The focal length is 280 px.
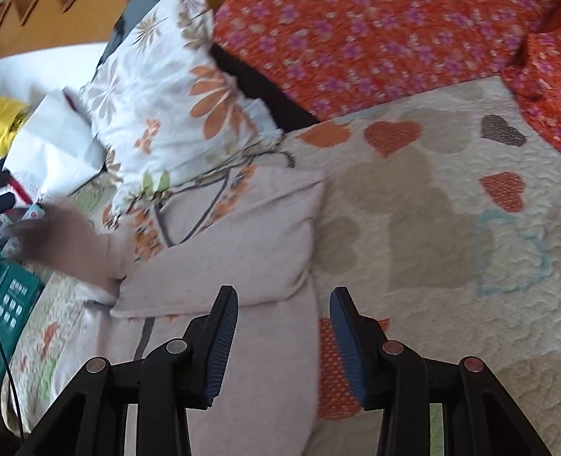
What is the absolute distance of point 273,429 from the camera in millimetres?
179

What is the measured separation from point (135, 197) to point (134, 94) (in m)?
0.24

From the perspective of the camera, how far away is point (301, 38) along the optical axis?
408mm

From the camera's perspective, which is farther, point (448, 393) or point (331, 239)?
point (331, 239)

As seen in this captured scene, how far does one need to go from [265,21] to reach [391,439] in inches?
21.16

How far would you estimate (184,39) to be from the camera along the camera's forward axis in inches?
15.43

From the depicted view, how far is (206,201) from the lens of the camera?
45.4 cm

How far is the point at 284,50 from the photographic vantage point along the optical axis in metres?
0.43

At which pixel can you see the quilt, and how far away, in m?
(469, 226), 0.235 m

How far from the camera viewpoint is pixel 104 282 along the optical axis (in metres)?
0.35

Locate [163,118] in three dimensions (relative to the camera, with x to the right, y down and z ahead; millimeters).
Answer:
(-221, -205, 468)

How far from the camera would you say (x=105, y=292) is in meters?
0.35

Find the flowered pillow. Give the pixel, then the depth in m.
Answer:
(169, 89), 0.438 m

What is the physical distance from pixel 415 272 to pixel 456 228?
0.214 feet

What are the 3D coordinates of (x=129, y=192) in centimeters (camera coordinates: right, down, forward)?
(-34.4, -7.8, 56.7)

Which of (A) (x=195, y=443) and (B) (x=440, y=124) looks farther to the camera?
(B) (x=440, y=124)

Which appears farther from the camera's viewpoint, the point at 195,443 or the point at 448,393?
the point at 195,443

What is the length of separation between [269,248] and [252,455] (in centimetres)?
21.3

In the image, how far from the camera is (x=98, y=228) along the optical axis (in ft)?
1.94
